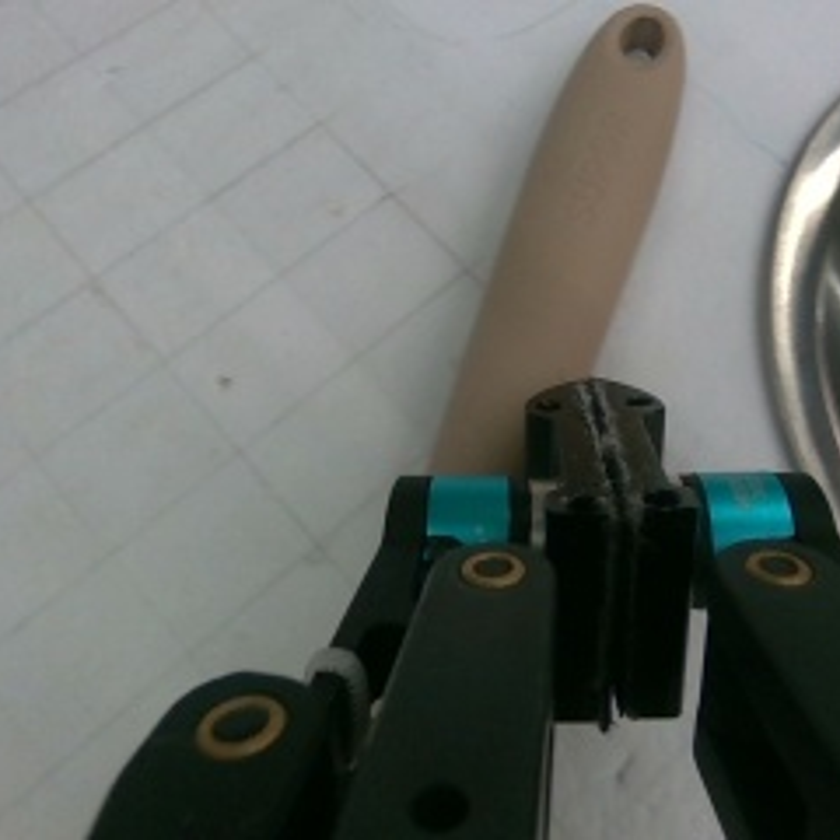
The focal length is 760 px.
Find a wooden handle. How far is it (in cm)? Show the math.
Location: (593, 183)
Endpoints: (507, 226), (629, 271)
Span in pixels = √((629 − 507)² + (271 − 226)²) = 130 px
True span ≈ 2.1 cm
Distance = focal length × true span / span in pixels = 760 × 2.1 / 130 = 12.3 cm
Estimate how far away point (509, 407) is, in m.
0.105
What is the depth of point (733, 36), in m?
0.148
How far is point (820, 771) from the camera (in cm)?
4.8
